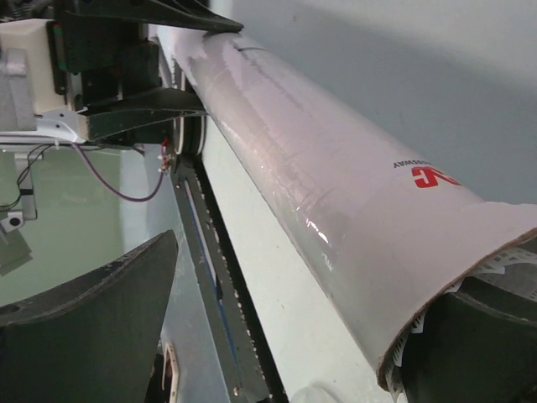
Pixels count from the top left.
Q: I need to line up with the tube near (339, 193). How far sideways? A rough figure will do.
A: 1 in to the right
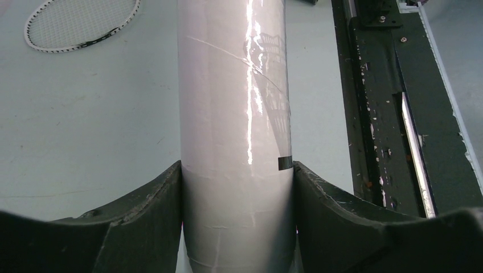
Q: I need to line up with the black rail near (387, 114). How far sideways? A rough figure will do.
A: 9 in to the right
